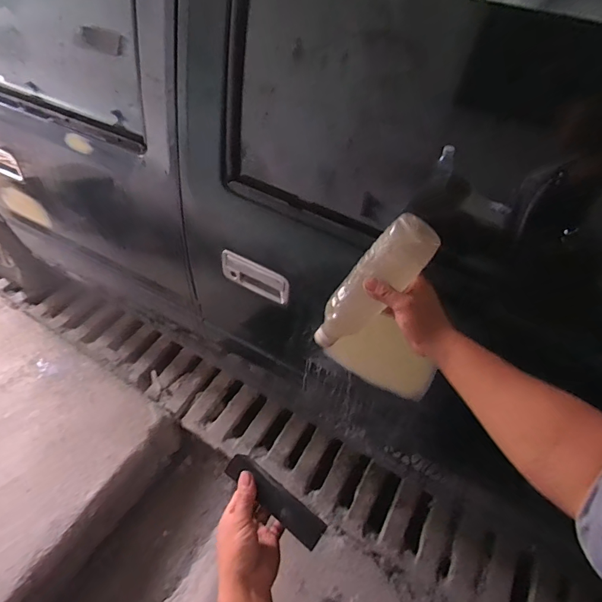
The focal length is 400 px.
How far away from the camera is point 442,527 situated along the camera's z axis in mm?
1440

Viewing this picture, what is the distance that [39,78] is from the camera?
2081 mm

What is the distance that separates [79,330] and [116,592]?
120.1 centimetres

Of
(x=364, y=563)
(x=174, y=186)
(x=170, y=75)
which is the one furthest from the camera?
(x=364, y=563)

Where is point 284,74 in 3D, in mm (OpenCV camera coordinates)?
(-75, -1044, 1828)

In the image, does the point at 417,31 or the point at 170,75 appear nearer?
the point at 170,75

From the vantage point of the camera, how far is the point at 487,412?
1.487 ft

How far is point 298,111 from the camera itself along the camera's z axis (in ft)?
6.26

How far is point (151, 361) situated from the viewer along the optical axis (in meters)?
1.89

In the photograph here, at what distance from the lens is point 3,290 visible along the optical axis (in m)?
2.21

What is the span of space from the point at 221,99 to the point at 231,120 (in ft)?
0.11

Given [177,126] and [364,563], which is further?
[364,563]

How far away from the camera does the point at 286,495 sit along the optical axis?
0.52 meters

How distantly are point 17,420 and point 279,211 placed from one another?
1558mm

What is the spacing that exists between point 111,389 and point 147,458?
35.9cm

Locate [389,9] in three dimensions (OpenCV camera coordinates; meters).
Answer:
(0.299, -0.980, 1.335)

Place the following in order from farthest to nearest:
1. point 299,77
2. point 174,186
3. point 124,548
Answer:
point 299,77, point 124,548, point 174,186

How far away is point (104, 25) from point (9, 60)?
620 mm

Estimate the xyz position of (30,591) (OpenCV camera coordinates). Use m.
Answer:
(-0.873, 0.936, 1.279)

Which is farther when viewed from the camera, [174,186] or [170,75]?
[174,186]

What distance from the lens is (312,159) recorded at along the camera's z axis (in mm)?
2012

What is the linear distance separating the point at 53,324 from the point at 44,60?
52.92 inches

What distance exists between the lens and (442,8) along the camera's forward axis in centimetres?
149.0
